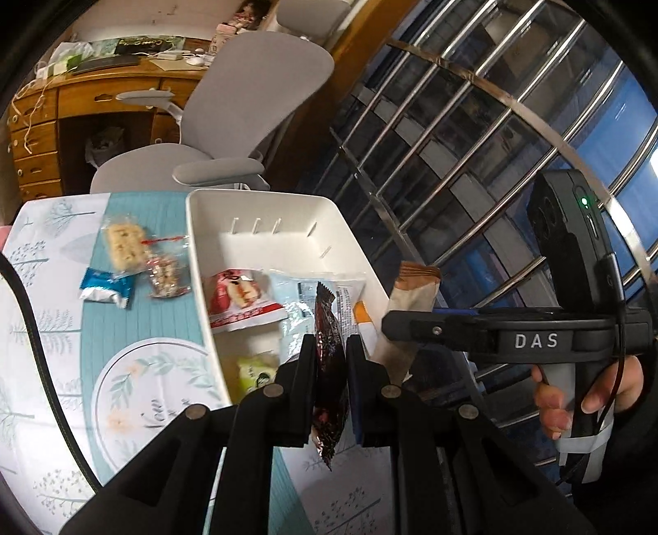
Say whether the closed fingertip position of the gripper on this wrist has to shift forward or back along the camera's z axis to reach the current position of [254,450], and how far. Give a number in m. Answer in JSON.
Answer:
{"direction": "back", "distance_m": 0.078}

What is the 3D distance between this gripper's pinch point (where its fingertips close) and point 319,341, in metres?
0.02

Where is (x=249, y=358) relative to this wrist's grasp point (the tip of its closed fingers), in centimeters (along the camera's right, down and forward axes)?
(-8.4, 5.0, 12.5)

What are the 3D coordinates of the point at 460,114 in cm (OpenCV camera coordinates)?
(27.7, -34.3, 39.1)

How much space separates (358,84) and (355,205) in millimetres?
417

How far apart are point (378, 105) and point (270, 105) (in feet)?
0.98

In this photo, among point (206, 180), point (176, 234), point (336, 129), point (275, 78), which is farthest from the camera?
point (336, 129)

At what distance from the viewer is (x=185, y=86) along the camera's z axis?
2.019 ft

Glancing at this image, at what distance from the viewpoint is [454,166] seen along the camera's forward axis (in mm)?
418

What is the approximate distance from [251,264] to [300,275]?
3.88 inches

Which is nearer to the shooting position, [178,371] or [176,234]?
[178,371]

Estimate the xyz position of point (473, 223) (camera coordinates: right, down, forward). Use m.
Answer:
(0.277, -0.106, 0.415)

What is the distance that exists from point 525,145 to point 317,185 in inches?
25.88

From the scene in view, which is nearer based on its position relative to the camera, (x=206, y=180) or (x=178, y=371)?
(x=178, y=371)

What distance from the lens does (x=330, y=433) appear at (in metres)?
0.10

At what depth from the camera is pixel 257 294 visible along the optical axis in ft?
0.95

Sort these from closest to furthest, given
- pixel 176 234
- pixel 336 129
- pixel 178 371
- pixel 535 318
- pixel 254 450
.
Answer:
pixel 254 450
pixel 535 318
pixel 178 371
pixel 176 234
pixel 336 129

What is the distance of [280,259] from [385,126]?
0.44 m

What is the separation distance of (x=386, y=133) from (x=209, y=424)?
67.4 cm

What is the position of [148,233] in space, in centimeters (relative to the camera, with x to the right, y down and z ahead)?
(-27.9, -7.1, 31.9)

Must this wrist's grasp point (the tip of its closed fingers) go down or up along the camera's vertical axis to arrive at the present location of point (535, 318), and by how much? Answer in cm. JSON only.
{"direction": "up", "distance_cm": 1.8}

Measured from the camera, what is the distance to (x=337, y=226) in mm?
426

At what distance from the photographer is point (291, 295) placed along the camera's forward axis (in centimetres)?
31.2

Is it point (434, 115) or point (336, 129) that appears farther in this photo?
point (336, 129)

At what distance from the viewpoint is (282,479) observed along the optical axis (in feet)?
0.74

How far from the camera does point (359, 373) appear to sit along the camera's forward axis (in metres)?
0.09

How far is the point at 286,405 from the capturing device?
0.246 feet
